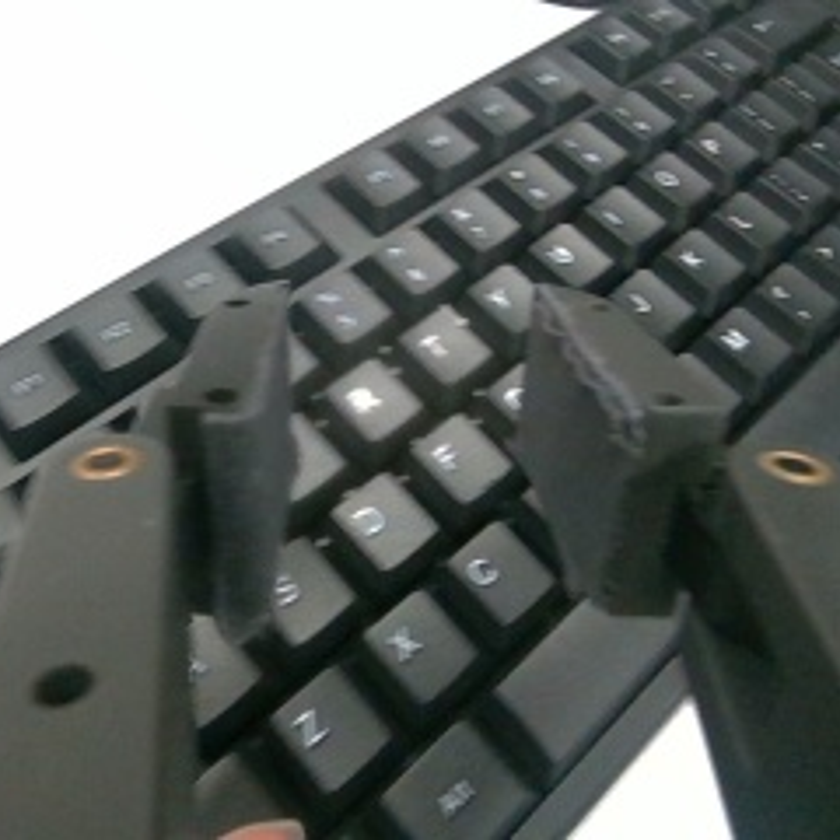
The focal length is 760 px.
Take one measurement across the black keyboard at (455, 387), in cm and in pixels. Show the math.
Real size: about 13.1 cm
Edge pixels: (330, 161), (649, 737)
Apparent size = sqrt((649 - 330)^2 + (737 - 161)^2) = 658 px
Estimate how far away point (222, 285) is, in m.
0.15
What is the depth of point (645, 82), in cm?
19.2
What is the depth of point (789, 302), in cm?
16.1
